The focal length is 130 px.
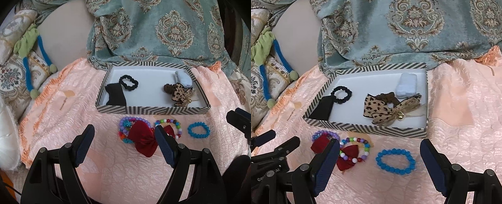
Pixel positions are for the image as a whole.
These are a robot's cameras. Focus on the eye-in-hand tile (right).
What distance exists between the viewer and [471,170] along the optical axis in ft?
0.492

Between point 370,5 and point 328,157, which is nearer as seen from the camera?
point 328,157

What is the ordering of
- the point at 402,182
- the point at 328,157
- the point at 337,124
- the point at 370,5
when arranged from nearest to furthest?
the point at 328,157, the point at 402,182, the point at 337,124, the point at 370,5

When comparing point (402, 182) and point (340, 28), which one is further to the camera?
point (340, 28)

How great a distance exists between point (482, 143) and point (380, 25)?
0.488m

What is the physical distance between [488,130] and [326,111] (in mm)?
399

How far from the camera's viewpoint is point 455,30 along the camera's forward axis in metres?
0.333

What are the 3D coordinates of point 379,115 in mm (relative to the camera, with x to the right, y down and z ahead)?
(7, 28, 260)

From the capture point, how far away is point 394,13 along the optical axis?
39.1cm

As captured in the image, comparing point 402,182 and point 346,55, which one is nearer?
point 402,182

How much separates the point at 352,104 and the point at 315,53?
0.505 meters

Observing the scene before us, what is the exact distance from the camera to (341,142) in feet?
0.869

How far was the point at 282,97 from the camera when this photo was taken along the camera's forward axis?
53.7 centimetres

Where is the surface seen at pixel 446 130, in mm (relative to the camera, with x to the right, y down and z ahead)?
(135, 53, 221)

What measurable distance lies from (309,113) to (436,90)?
36.5 centimetres

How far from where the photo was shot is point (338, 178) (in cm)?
21.3

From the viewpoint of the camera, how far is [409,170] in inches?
7.39

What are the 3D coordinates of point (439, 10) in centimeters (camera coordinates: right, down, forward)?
(21.4, -31.9, 32.3)

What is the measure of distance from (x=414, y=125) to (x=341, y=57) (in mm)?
462

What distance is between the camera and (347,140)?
274 millimetres

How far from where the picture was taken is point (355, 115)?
33.0 cm

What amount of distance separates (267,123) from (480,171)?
78.8 cm

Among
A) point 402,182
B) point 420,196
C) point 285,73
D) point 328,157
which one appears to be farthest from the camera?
point 285,73
